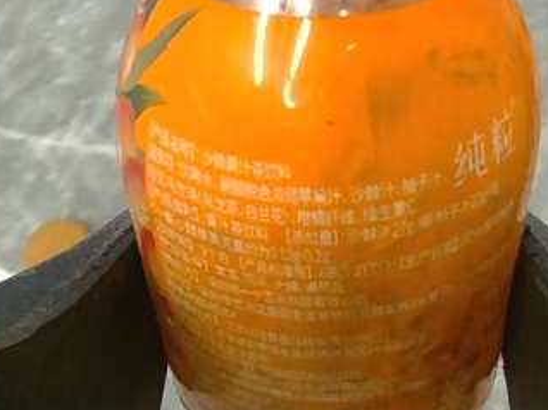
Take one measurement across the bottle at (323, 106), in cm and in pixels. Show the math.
Actual span ~ 5.6 cm
Edge pixels: (118, 92), (536, 122)
Span in the image = sqrt((536 - 118)**2 + (122 - 92)**2) = 419 px
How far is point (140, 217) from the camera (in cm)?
10.3
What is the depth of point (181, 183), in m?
0.093
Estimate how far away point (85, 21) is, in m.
0.502
